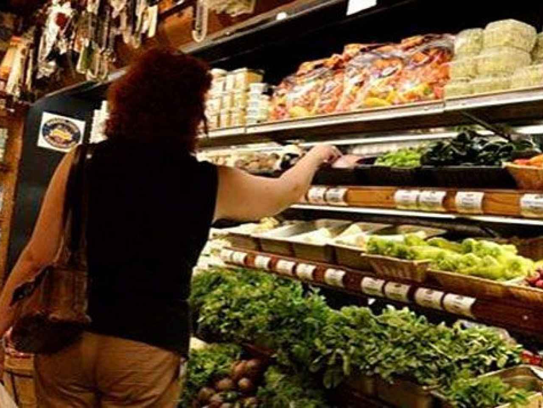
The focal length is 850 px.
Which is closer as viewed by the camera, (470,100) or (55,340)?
(55,340)

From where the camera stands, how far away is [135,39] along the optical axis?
4890 mm

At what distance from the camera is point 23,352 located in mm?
2476

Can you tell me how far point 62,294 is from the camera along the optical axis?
7.89 ft

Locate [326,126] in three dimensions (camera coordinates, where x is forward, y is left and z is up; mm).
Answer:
(4026, -262, 366)

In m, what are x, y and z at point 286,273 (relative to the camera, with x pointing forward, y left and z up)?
(3.87, -0.07, -0.31)

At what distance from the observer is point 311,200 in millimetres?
3731

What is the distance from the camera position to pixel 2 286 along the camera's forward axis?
7.41m

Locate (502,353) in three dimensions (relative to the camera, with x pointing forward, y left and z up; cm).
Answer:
(298, -81, -53)

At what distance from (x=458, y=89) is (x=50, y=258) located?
1567 millimetres

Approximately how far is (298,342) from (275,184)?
2.85 feet

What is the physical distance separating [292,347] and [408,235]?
0.62 meters

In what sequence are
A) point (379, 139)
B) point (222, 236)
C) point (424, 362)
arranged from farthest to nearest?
point (222, 236) → point (379, 139) → point (424, 362)

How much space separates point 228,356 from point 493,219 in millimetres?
1585

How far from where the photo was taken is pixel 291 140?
4772mm

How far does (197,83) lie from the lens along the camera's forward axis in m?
2.58

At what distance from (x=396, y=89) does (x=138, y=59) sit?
130cm

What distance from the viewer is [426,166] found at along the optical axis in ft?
10.2

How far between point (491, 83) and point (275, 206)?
2.98ft

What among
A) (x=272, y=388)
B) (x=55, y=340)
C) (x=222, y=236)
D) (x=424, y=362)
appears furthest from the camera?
(x=222, y=236)

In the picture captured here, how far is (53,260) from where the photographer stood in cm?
246

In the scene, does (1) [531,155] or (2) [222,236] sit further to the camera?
(2) [222,236]
